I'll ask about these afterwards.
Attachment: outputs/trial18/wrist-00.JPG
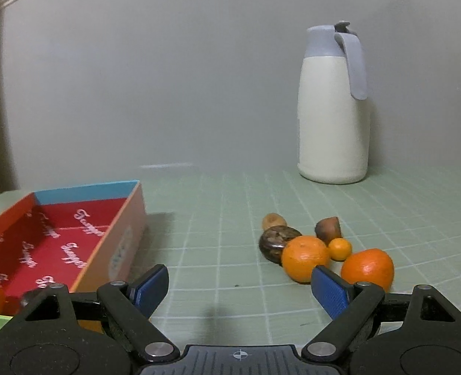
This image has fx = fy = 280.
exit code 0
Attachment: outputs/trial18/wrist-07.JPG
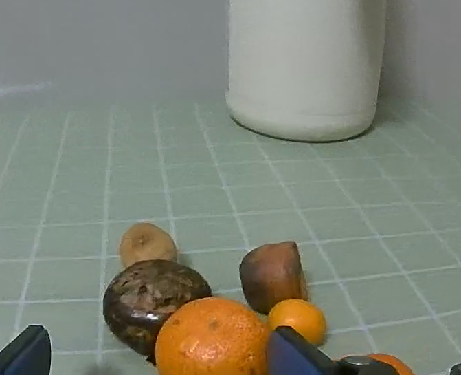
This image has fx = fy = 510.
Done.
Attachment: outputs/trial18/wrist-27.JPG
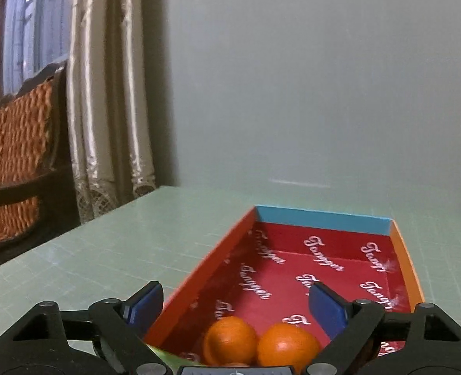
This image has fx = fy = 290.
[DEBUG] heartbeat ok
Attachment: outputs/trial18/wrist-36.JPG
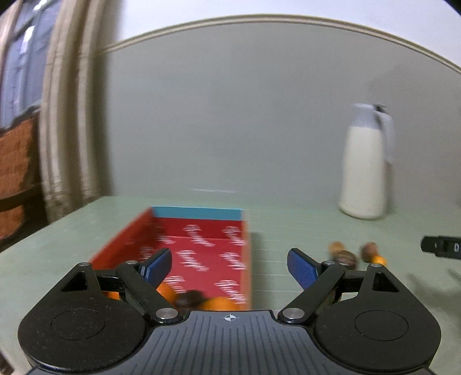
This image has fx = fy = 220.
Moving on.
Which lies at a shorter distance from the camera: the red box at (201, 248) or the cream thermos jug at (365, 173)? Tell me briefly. It looks like the red box is nearer.
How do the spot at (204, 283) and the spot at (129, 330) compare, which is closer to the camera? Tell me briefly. Pretty sure it's the spot at (129, 330).
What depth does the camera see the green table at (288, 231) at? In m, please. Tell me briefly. Depth: 0.404 m.
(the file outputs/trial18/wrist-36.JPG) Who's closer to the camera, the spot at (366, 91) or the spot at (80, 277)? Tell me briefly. The spot at (80, 277), by the look of it.
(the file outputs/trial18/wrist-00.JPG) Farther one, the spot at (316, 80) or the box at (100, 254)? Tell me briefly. The spot at (316, 80) is the more distant one.
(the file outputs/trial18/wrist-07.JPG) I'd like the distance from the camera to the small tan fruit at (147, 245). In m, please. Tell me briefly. 0.223 m or so.
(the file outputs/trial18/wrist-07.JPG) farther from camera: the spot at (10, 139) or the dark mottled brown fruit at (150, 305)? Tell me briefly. The spot at (10, 139) is further away.
